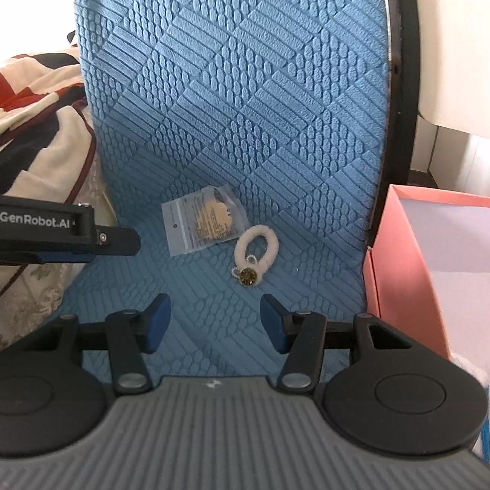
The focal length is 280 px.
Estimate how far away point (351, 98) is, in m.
0.212
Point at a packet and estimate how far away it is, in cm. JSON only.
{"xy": [209, 216], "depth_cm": 35.5}
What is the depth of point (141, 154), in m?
0.342
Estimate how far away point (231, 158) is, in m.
0.312
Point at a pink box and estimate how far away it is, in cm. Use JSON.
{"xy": [402, 295], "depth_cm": 17.7}
